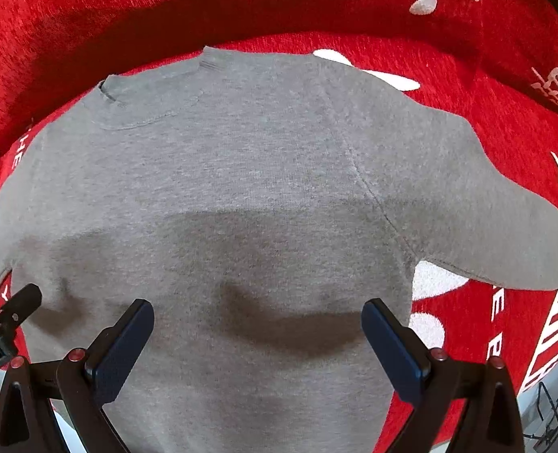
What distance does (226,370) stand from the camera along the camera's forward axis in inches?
6.34

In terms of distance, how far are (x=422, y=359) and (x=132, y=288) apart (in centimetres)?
19.6

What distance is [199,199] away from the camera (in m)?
0.176

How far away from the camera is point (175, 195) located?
0.580 feet

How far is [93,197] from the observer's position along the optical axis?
0.181 meters

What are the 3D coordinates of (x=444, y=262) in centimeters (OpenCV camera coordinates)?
(13.3, 2.8, 16.7)

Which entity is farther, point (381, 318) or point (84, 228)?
point (84, 228)

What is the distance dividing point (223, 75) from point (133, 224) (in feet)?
0.501

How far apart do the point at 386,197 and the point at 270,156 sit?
9.1cm

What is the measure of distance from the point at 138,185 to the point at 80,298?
0.122m

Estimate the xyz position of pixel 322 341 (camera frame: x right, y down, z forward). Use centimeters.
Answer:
(3.2, 8.1, 16.2)

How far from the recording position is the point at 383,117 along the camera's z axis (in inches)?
7.11

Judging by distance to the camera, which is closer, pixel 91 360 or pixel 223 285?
pixel 91 360

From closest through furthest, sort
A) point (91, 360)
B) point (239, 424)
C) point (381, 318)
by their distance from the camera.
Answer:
point (91, 360), point (381, 318), point (239, 424)

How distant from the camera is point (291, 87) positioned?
0.616 ft

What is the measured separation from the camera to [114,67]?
0.198 m

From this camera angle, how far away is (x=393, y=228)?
0.556ft

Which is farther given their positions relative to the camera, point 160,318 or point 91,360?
point 160,318

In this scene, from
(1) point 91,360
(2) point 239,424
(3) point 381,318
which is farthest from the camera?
(2) point 239,424

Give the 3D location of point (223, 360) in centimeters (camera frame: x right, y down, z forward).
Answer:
(-3.9, 9.9, 16.2)

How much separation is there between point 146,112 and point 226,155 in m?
0.101

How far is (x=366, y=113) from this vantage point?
0.182 m

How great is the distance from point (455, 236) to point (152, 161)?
0.844 ft
